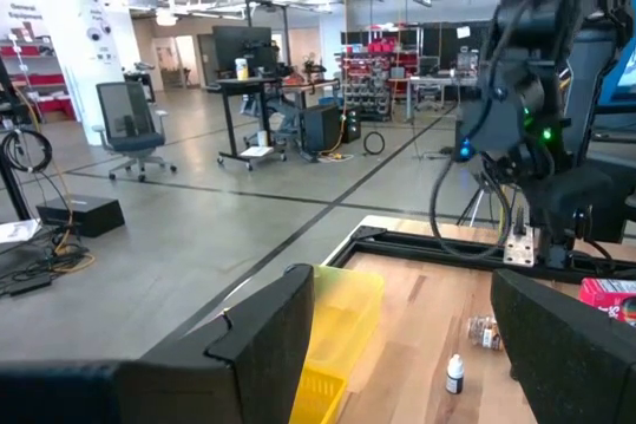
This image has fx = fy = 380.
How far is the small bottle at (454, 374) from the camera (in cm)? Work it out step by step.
Real size ≈ 4.5 cm
Opposite edges: (454, 354), (454, 393)
Size in pixels = 393 - 354 = 39 px
Depth = focal length · real size / size in pixels = 380 · 4.5 / 39 = 43.8 cm
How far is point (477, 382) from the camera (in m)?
0.454
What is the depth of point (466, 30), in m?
4.981
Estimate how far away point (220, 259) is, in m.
2.476
